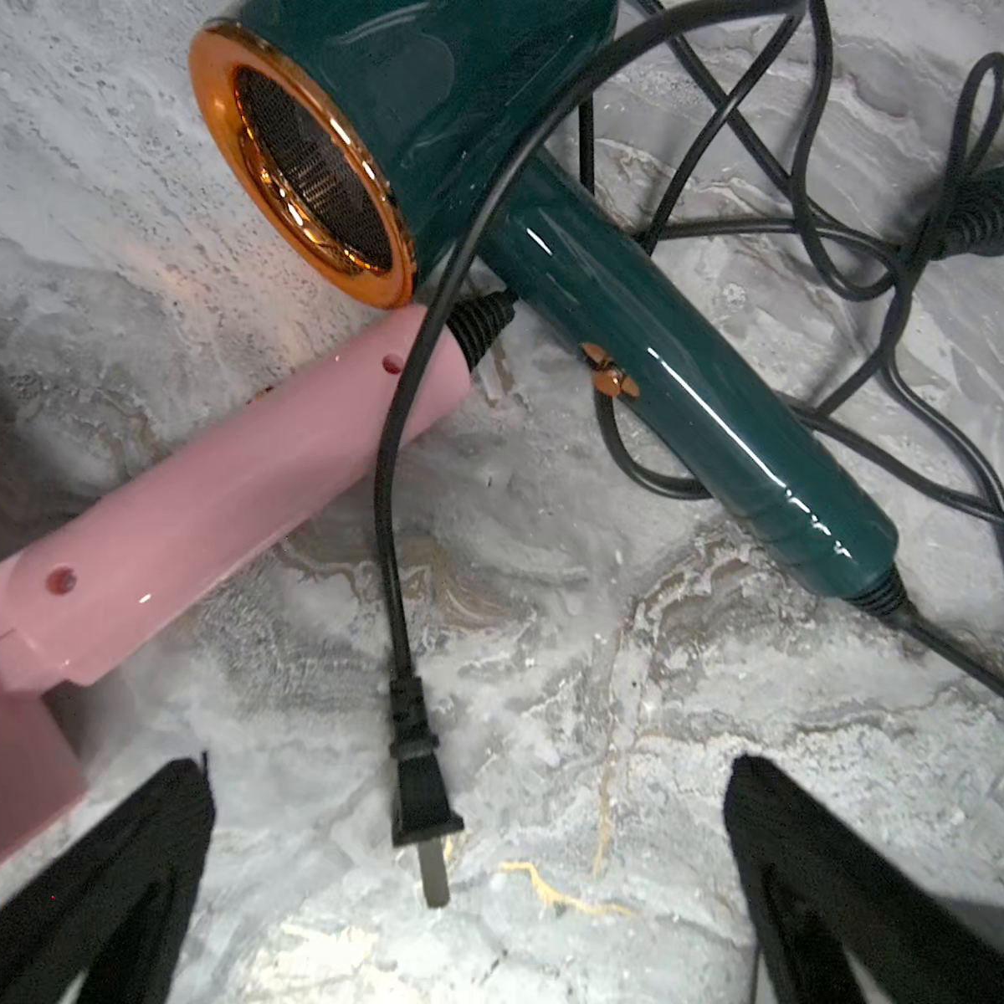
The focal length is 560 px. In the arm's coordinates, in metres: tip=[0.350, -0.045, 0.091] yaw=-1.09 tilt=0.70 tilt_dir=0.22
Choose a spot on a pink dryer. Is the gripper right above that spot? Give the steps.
Pink dryer: at (201, 497)
Where the gripper would land: (422, 712)
Gap right in the image ≈ -0.058 m
Gap up in the image ≈ 0.054 m
Image right, in the arm's axes = (cos(yaw), sin(yaw)) = (cos(-1.09), sin(-1.09)) = (0.462, -0.887)
Image up, in the arm's axes = (-sin(yaw), cos(yaw)) = (0.887, 0.462)
Move = gap right × image right + gap up × image up = -0.058 × (0.462, -0.887) + 0.054 × (0.887, 0.462) = (0.021, 0.076) m
New position = tip + move = (0.350, -0.045) + (0.021, 0.076) = (0.371, 0.031) m
Length of the move = √(0.021² + 0.076²) = 0.079 m
Lined up (within 0.02 m)? 0.079 ≥ 0.02, so no
